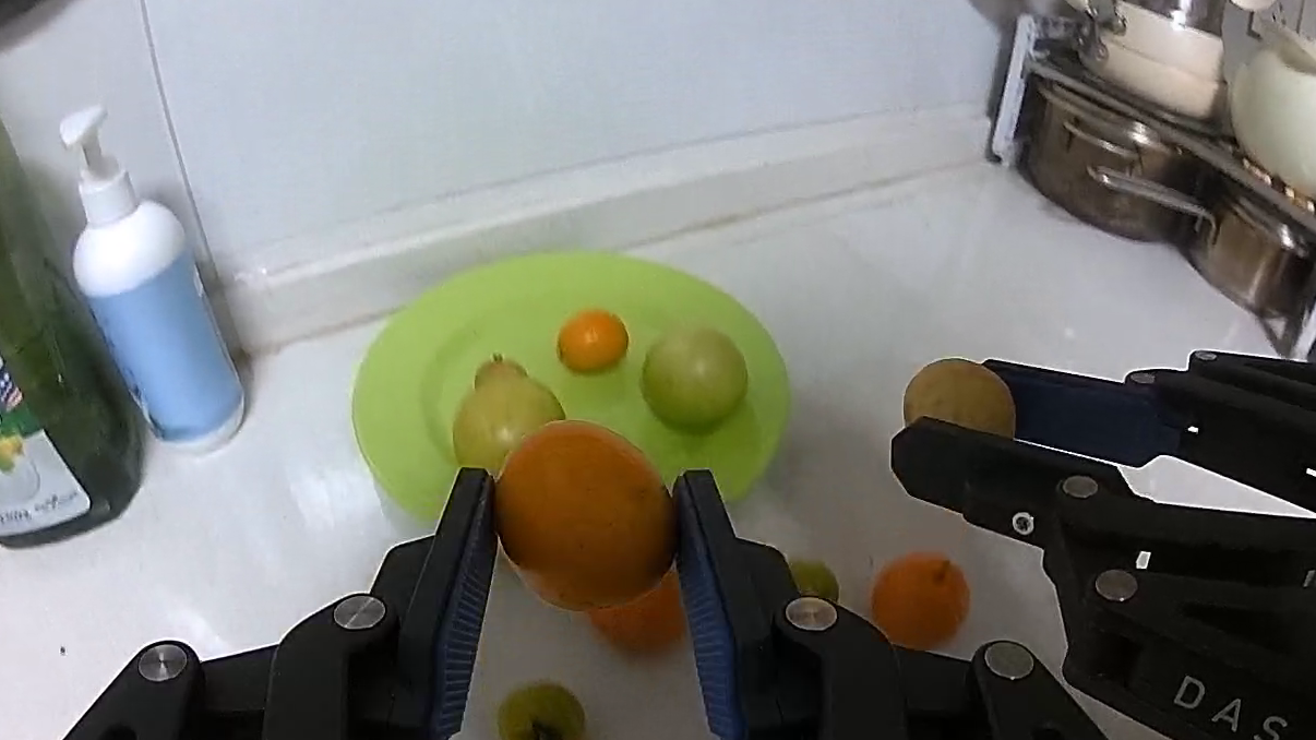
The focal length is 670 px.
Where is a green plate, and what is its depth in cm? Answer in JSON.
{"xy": [510, 308], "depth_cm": 39.7}
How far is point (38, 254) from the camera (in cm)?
23.0
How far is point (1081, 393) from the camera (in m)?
0.12
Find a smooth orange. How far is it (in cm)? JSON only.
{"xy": [594, 342], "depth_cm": 34.7}
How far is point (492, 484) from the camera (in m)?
0.12
